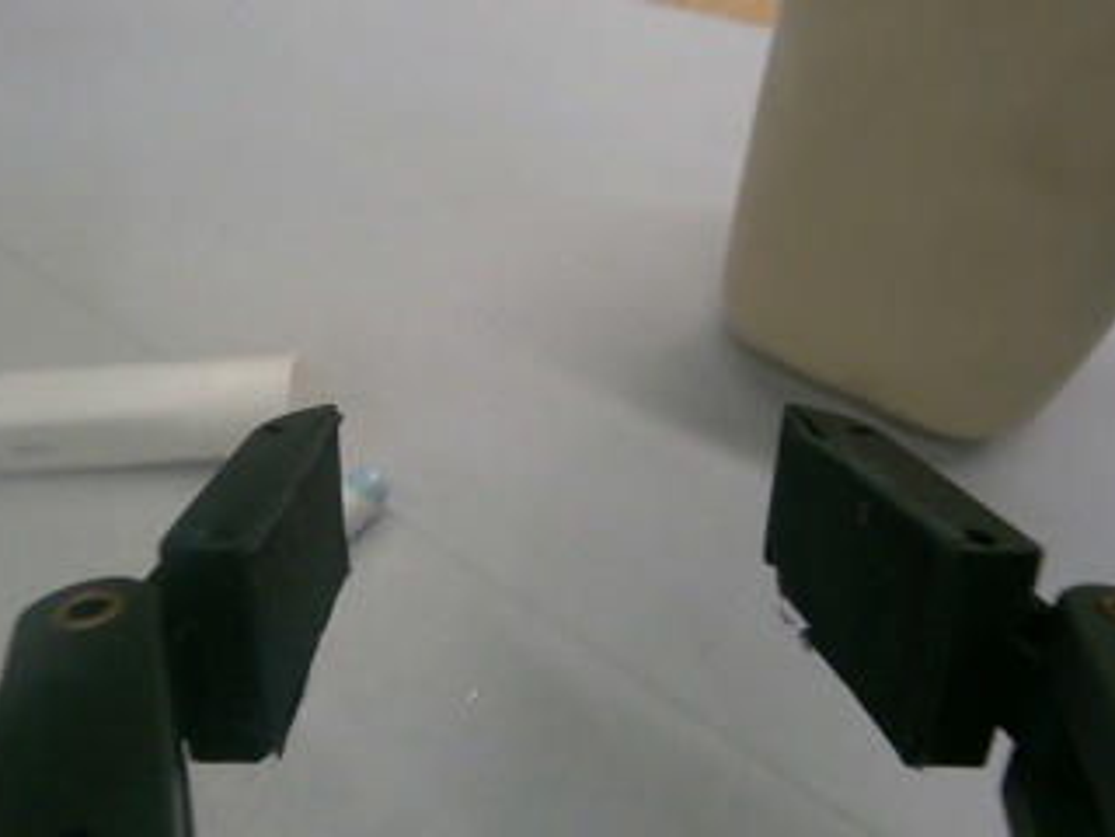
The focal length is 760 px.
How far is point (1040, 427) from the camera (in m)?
0.189
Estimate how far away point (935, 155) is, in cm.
14.3
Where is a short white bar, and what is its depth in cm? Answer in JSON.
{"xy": [116, 416], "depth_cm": 17.7}
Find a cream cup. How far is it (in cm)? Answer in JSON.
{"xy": [977, 210], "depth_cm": 14.5}
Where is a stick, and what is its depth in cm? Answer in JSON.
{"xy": [364, 507], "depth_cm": 17.2}
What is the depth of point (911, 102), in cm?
14.0
